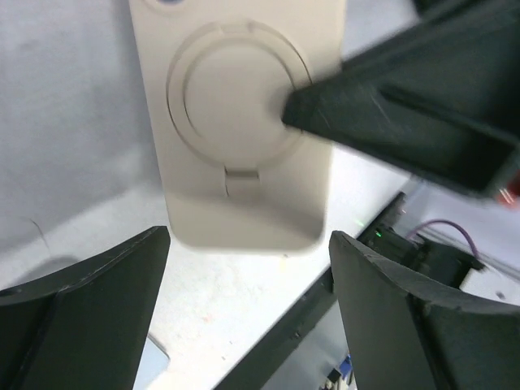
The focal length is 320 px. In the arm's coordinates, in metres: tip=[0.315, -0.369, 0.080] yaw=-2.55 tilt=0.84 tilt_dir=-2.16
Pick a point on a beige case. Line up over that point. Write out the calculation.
Beige case: at (244, 178)
Spot straight below the gripper: (247, 235)
Gap right in the image ≈ 0.001 m
Gap up in the image ≈ 0.029 m
Image right, in the arm's axes = (cos(yaw), sin(yaw)) = (cos(-2.55), sin(-2.55)) = (-0.830, -0.558)
Image up, in the arm's axes = (-sin(yaw), cos(yaw)) = (0.558, -0.830)
Move = gap right × image right + gap up × image up = 0.001 × (-0.830, -0.558) + 0.029 × (0.558, -0.830) = (0.015, -0.025) m
New position = tip + move = (0.315, -0.369) + (0.015, -0.025) = (0.330, -0.394) m
Distance to move = √(0.015² + (-0.025)²) = 0.029 m
Lined up to begin with (within 0.02 m)? 0.029 ≥ 0.02, so no
